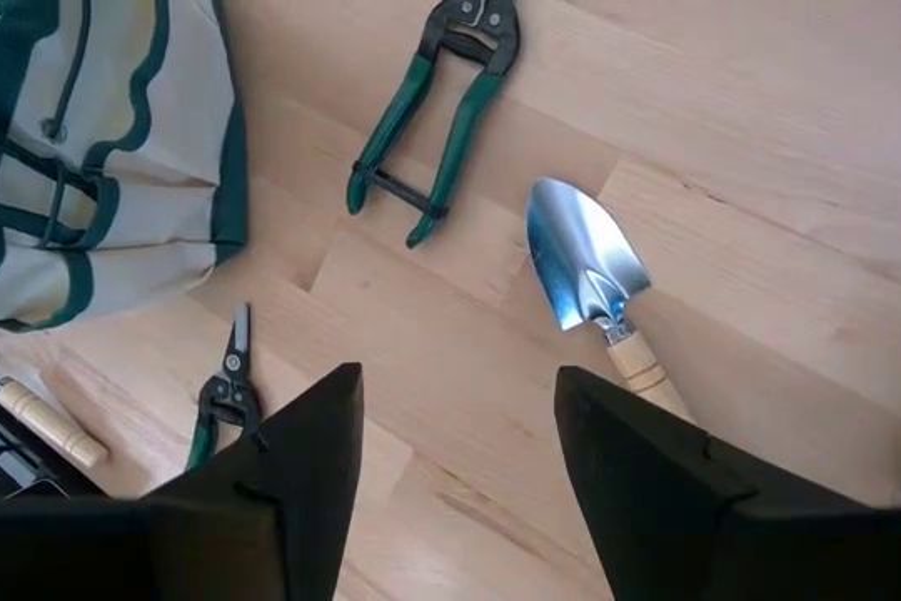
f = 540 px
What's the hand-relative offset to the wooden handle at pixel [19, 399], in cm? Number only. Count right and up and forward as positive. (-30.2, -15.4, +24.7)
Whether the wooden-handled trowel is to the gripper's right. Yes
